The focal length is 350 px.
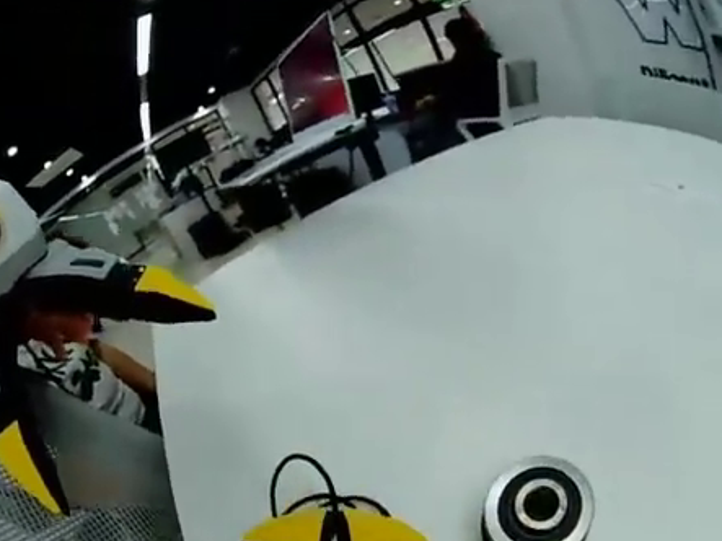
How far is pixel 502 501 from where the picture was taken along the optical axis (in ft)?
0.304

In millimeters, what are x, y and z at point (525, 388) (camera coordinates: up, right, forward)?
(-55, 83, 151)

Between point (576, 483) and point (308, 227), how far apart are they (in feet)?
1.458

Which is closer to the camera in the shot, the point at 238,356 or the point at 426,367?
the point at 426,367

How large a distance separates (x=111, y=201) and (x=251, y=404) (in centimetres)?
400.9

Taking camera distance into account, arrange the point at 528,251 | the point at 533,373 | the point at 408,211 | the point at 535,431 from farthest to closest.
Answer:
the point at 408,211 → the point at 528,251 → the point at 533,373 → the point at 535,431

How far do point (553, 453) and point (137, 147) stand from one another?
4.477 meters

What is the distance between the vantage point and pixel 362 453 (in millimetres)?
150

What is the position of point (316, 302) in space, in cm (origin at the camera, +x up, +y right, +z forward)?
(-2.7, -3.7, 29.0)

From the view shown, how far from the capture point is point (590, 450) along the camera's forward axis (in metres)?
0.109

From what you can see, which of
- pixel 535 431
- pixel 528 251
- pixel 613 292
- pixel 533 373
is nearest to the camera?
pixel 535 431

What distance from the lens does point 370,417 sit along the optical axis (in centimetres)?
16.8

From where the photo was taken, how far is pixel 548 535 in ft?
0.244

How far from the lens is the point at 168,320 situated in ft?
0.535

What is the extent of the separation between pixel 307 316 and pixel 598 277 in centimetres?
22.5

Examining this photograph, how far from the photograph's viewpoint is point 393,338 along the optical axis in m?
0.218

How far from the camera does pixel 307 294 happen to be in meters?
0.310

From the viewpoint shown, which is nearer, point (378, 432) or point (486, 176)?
point (378, 432)

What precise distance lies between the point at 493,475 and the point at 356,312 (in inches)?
6.33

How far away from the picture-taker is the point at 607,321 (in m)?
0.165

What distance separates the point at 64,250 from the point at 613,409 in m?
0.313

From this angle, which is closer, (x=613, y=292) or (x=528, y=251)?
(x=613, y=292)

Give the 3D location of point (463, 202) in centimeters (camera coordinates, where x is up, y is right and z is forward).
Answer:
(7.9, 11.5, 37.4)
